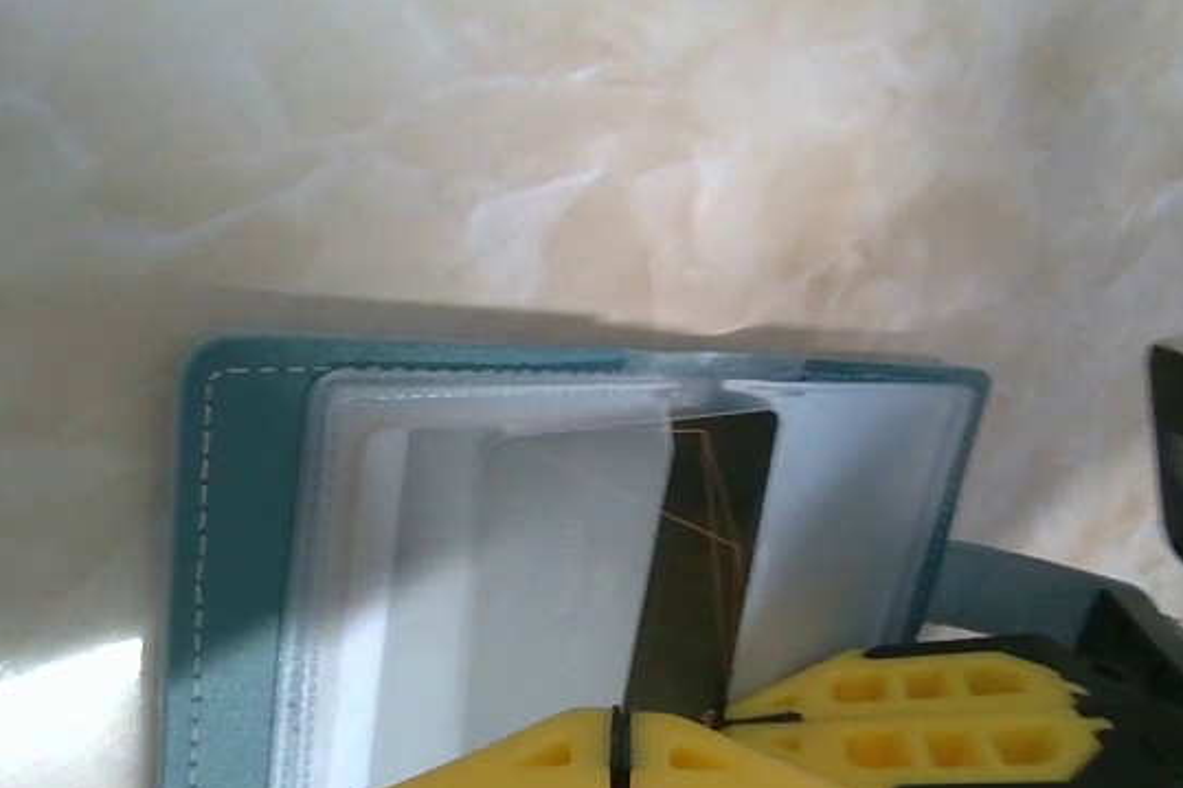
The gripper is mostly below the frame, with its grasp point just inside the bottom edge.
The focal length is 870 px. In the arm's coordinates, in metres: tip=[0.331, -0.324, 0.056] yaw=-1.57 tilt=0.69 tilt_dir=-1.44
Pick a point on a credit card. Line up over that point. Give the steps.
Credit card: at (701, 563)
Spot straight below the gripper: (470, 624)
Gap right in the image ≈ 0.042 m
Gap up in the image ≈ -0.004 m
Image right, in the arm's axes = (cos(yaw), sin(yaw)) = (cos(-1.57), sin(-1.57)) = (0.001, -1.000)
Image up, in the arm's axes = (-sin(yaw), cos(yaw)) = (1.000, 0.001)
Move = gap right · image right + gap up · image up = 0.042 · (0.001, -1.000) + (-0.004) · (1.000, 0.001) = (-0.004, -0.042) m
New position = tip + move = (0.331, -0.324) + (-0.004, -0.042) = (0.327, -0.366) m
Distance to move = √((-0.004)² + (-0.042)²) = 0.042 m
Lined up to begin with (within 0.02 m)? 0.042 ≥ 0.02, so no
